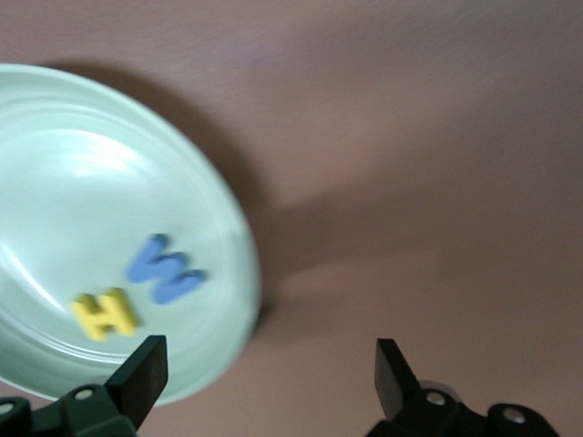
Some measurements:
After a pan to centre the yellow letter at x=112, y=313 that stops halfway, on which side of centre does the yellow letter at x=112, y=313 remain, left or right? left
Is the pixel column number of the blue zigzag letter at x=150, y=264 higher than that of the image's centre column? no
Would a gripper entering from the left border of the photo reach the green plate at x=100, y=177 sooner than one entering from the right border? yes
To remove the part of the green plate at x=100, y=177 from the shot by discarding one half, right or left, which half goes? left
